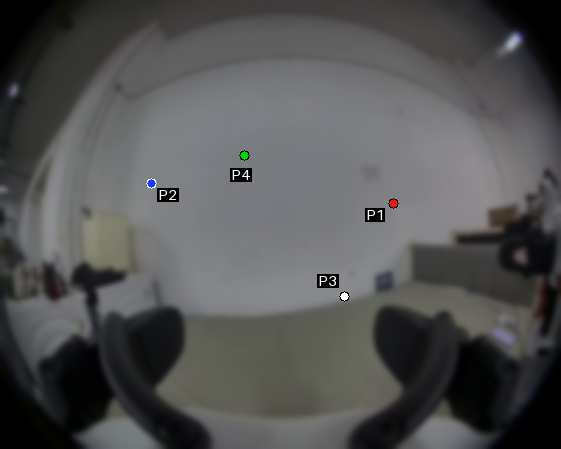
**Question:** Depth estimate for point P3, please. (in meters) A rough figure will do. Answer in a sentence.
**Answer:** It's about 1.2 m away.

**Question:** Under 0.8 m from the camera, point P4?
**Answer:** no

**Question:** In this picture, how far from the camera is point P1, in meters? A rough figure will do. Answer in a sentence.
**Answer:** That's 1.3 m.

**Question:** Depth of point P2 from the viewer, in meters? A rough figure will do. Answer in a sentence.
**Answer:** Its depth is about 1.2 m.

